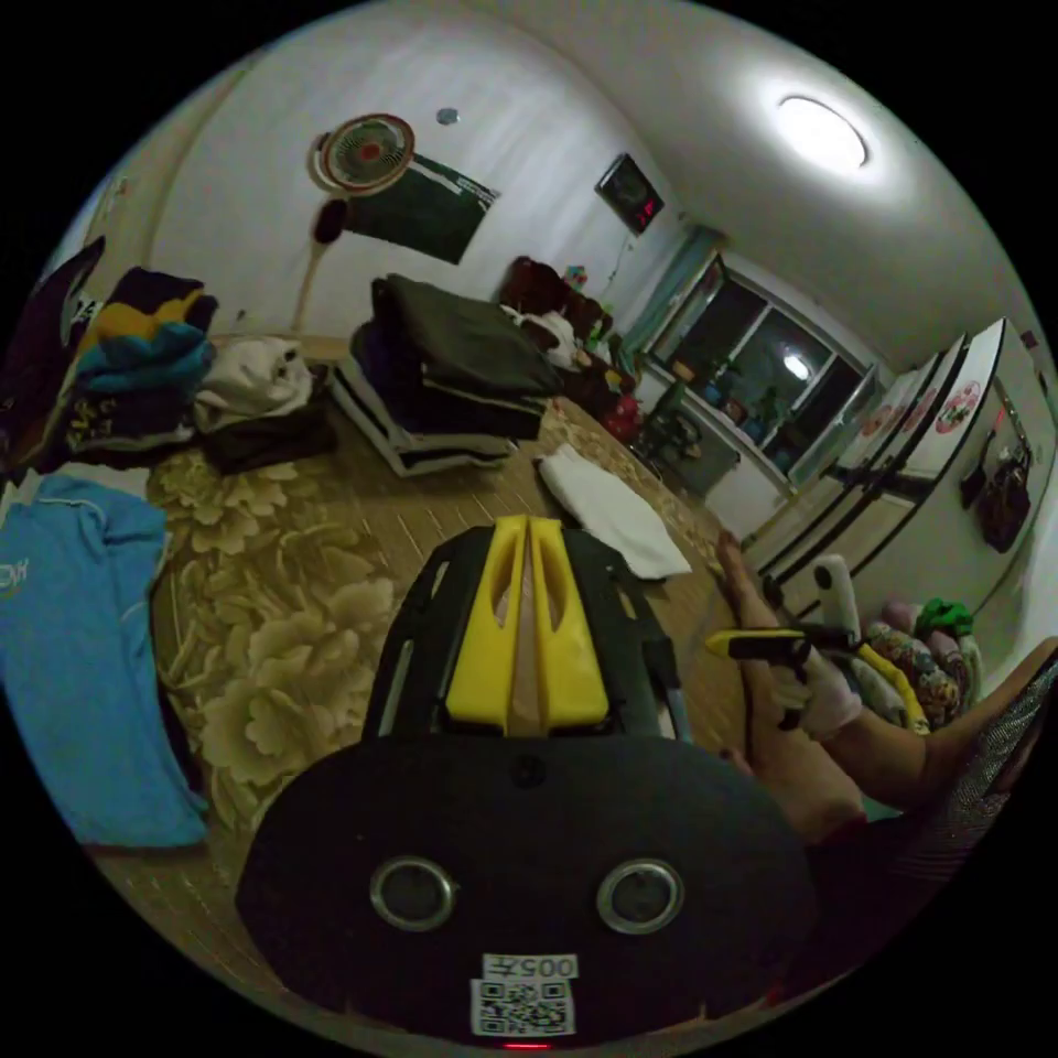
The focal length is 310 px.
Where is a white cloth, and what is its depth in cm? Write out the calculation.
Location: (596, 497)
Opposite edges: (549, 456), (680, 573)
Apparent size = √((680 − 549)² + (573 − 456)²) = 176 px
True size ≈ 43.7 cm
Distance from the camera = focal length × true size ÷ apparent size = 310 × 43.7 ÷ 176 = 77.0 cm
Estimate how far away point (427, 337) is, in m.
0.413
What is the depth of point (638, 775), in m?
0.045
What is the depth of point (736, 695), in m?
0.611
